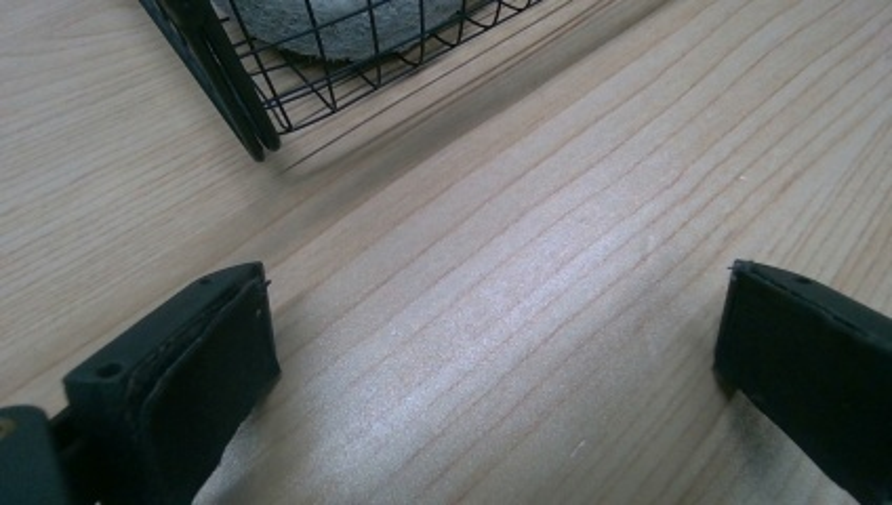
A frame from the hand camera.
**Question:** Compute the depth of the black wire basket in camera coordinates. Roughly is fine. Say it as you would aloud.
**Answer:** one hundred thirty-four millimetres

